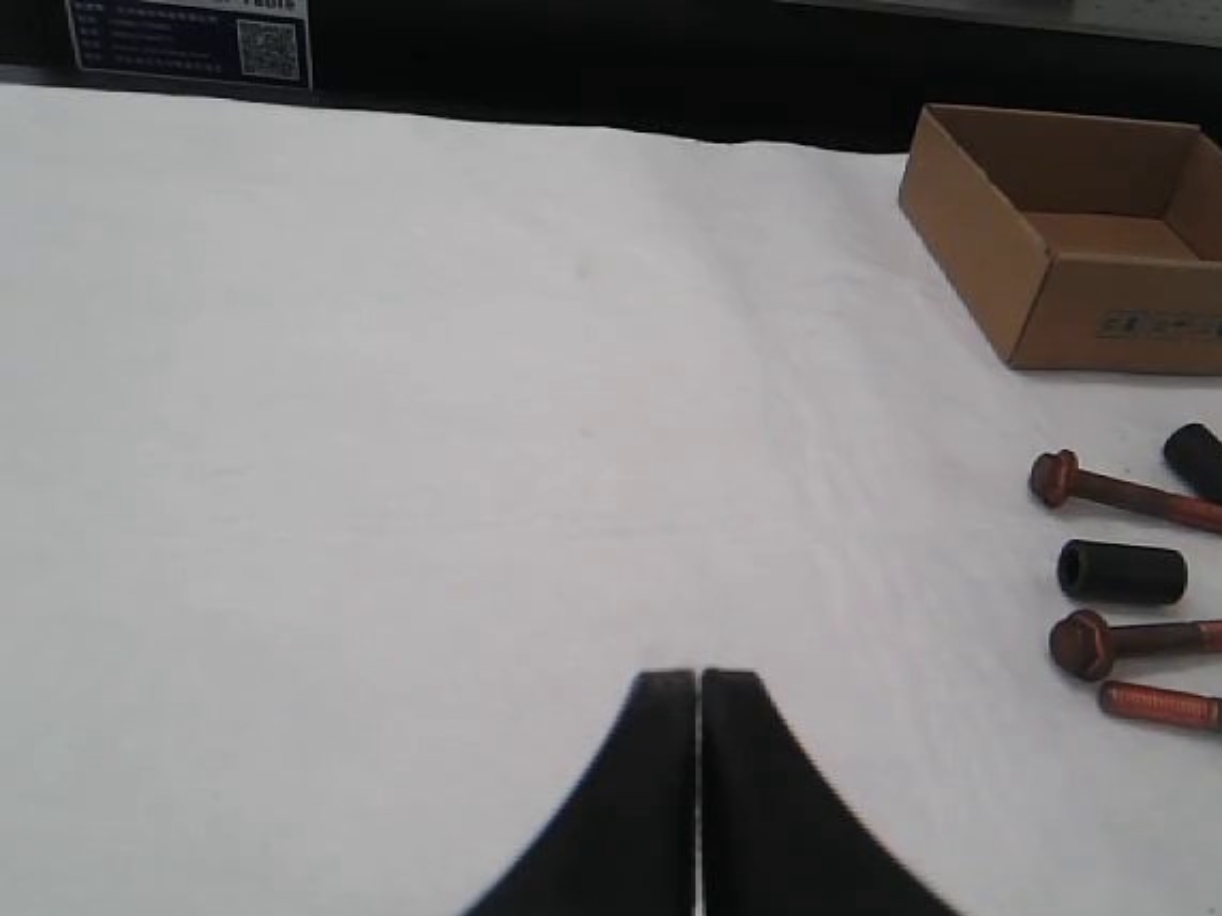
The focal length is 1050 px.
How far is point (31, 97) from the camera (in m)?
0.500
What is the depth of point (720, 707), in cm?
10.5
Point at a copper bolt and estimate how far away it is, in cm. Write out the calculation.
Location: (1058, 480)
Edges: (1030, 473), (1214, 503)
Size in the image = sqrt((1214 - 1030)^2 + (503 - 473)^2) = 186 px
Actual size: about 6.4 cm
Distance = focal length * actual size / size in the image = 1050 * 6.4 / 186 = 36.1 cm
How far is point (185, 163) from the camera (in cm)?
47.3
